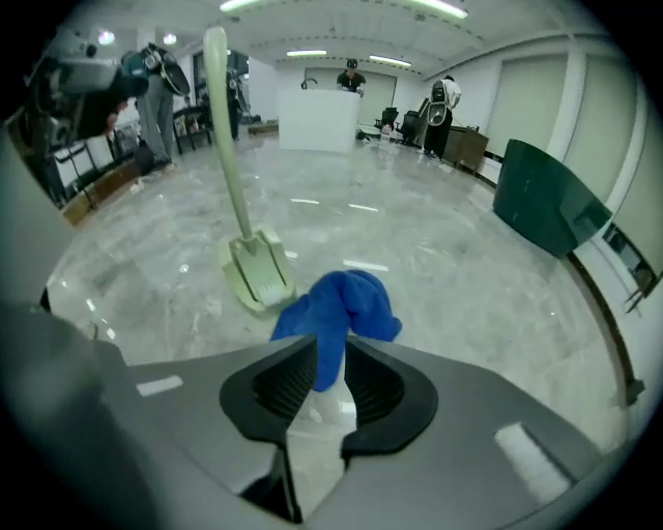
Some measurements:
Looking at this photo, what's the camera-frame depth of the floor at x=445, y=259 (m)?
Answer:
Roughly 0.384 meters.
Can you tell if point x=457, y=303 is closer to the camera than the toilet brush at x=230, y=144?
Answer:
No.
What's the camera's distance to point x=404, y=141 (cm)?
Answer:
Close to 417.8 centimeters.
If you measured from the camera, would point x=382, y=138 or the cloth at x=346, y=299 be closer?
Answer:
I'd say the cloth at x=346, y=299.
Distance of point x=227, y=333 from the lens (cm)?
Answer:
The depth is 21.7 centimeters.
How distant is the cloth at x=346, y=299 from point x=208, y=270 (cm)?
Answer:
roughly 31.1 centimeters
